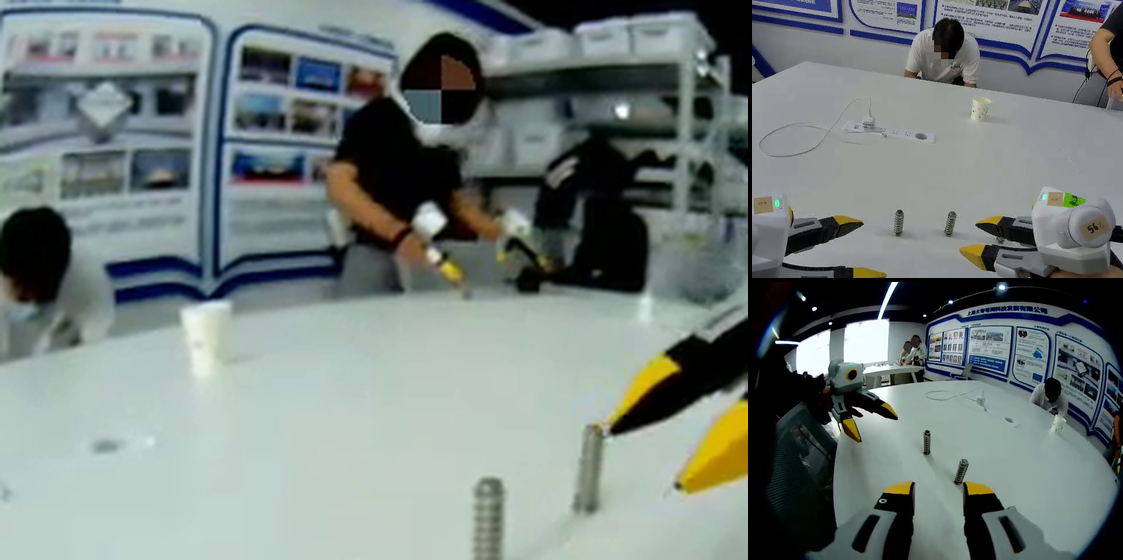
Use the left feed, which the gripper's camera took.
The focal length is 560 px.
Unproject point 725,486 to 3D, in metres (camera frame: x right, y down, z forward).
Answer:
(0.264, 0.149, 0.341)

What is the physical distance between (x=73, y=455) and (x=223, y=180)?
207.0cm

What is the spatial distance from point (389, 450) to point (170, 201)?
2062 mm

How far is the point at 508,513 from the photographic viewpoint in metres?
0.327

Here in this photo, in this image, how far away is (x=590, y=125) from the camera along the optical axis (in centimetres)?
359.4

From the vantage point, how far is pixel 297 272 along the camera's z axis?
269.1 centimetres

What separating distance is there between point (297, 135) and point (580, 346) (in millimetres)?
2061

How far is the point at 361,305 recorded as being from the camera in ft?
4.228

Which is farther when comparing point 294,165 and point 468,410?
point 294,165

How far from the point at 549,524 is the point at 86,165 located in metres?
2.178

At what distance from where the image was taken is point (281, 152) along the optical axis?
2575mm

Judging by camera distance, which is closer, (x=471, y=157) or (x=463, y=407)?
(x=463, y=407)

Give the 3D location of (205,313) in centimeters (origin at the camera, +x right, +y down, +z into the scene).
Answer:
(-22.3, 3.3, 71.9)

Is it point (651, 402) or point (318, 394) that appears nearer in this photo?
point (651, 402)

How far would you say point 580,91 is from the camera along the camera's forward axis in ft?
9.695

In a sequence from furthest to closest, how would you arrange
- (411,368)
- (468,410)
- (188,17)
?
(188,17) → (411,368) → (468,410)

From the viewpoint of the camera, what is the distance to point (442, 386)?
0.624 m

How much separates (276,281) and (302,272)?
149 millimetres

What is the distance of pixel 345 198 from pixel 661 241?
151.8 centimetres

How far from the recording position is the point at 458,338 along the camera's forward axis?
2.933ft

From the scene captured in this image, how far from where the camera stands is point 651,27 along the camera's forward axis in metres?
2.222

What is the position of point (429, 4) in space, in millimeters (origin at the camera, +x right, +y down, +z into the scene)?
(221, -1646, 3028)

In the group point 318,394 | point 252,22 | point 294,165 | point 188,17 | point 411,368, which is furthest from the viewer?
point 294,165
